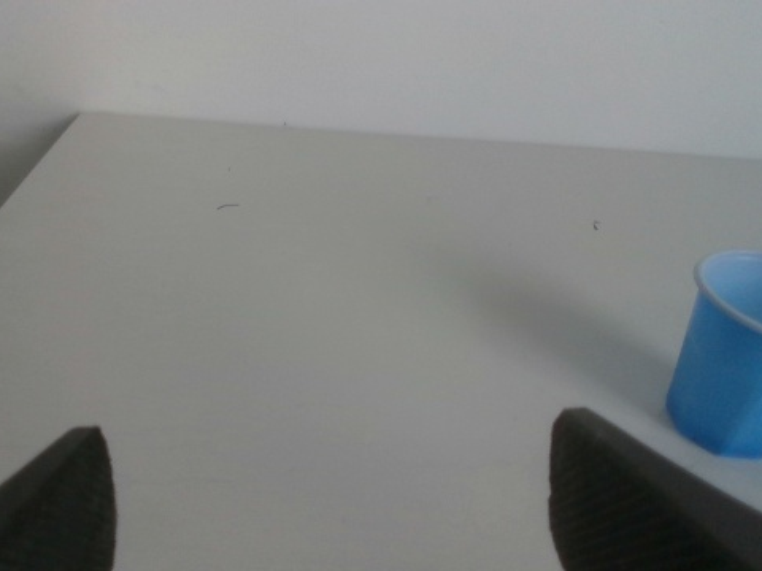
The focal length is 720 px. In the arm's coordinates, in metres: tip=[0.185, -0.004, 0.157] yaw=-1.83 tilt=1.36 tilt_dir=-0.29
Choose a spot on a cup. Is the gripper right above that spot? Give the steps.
Cup: pixel (746, 352)
Where the gripper would land: below the picture
Offset right in the picture ≈ 0.183 m
Offset up in the picture ≈ 0.148 m
Picture right, in the arm's axes = (cos(yaw), sin(yaw)) = (cos(-1.83), sin(-1.83)) = (-0.256, -0.967)
Picture up, in the arm's axes = (-sin(yaw), cos(yaw)) = (0.967, -0.256)
Move = offset right * picture right + offset up * picture up = 0.183 * (-0.256, -0.967) + 0.148 * (0.967, -0.256) = (0.096, -0.215) m
New position = tip + move = (0.185, -0.004) + (0.096, -0.215) = (0.281, -0.219) m
Length of the move = sqrt(0.096^2 + (-0.215)^2) = 0.235 m
Lined up (within 0.02 m)? 0.235 >= 0.02, so no
